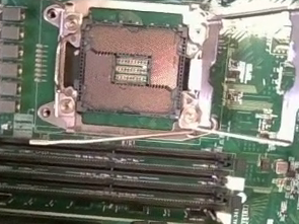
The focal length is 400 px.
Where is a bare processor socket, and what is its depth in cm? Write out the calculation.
Location: (129, 70)
Edge pixels: (57, 63), (208, 73)
Apparent size = √((208 - 57)² + (73 - 63)²) = 151 px
Physical size ≈ 8.5 cm
Depth = focal length · physical size / apparent size = 400 · 8.5 / 151 = 22.5 cm
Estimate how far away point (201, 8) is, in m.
0.22
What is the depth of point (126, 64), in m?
0.23
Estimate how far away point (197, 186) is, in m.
0.23
